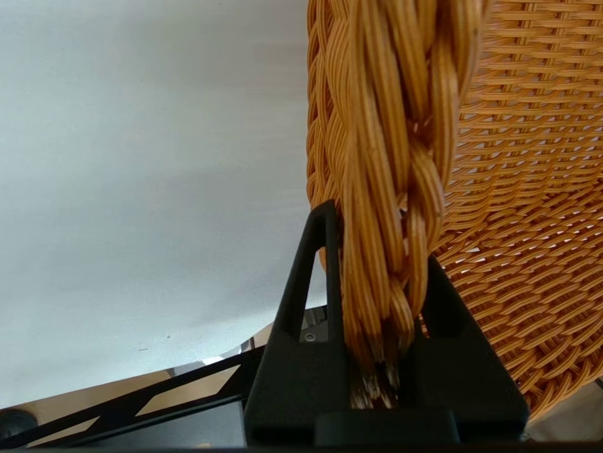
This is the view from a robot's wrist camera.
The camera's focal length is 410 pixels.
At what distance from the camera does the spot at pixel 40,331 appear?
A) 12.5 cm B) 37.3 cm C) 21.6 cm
C
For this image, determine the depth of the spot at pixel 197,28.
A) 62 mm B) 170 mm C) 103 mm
B
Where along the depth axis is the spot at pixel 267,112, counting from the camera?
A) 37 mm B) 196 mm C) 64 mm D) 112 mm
B
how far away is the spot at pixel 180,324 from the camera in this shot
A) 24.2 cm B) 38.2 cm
A
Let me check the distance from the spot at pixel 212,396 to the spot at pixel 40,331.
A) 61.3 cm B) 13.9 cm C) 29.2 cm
B
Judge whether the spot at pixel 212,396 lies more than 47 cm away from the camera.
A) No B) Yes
A
